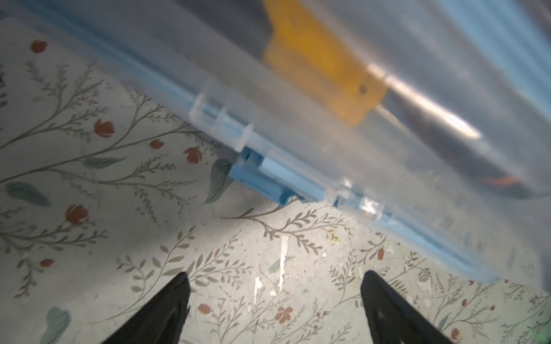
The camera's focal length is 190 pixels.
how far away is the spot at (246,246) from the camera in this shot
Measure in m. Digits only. 0.150
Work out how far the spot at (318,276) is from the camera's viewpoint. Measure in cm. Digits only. 16.5
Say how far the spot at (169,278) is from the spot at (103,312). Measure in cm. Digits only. 4.2
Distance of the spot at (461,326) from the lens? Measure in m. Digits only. 0.210
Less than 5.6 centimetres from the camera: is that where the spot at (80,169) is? No
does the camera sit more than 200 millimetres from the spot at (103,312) No
